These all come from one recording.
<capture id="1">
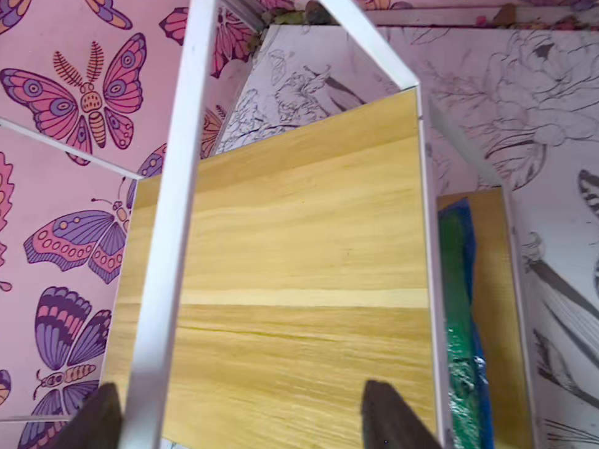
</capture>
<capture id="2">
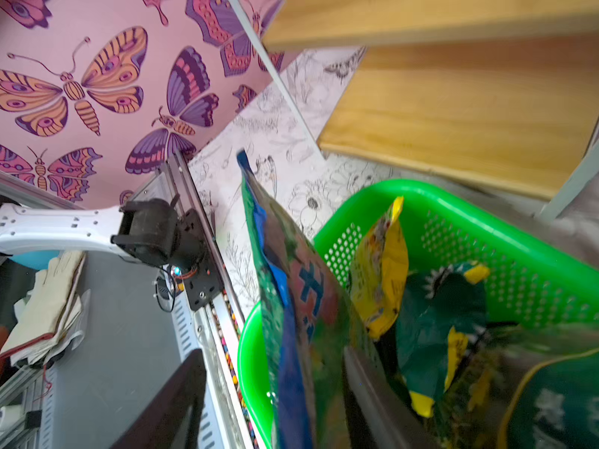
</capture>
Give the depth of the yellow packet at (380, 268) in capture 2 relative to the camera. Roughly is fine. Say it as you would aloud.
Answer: twenty-one centimetres
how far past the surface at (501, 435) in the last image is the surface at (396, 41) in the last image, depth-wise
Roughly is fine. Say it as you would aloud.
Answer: seven centimetres
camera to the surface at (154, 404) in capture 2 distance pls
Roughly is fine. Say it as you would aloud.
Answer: six centimetres
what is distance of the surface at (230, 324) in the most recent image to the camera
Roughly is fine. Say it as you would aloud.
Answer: thirty-nine centimetres
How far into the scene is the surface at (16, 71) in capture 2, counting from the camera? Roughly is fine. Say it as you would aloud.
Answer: forty centimetres
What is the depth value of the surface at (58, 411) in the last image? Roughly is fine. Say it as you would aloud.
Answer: forty-seven centimetres
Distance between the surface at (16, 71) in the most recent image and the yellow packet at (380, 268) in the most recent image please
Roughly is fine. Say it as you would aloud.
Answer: sixty-seven centimetres
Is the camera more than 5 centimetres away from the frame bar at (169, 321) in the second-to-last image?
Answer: yep
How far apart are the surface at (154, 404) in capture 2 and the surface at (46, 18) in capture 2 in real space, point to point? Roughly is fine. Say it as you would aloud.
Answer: sixty-two centimetres
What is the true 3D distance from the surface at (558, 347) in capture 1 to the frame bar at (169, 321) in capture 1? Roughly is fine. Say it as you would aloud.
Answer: thirty-five centimetres
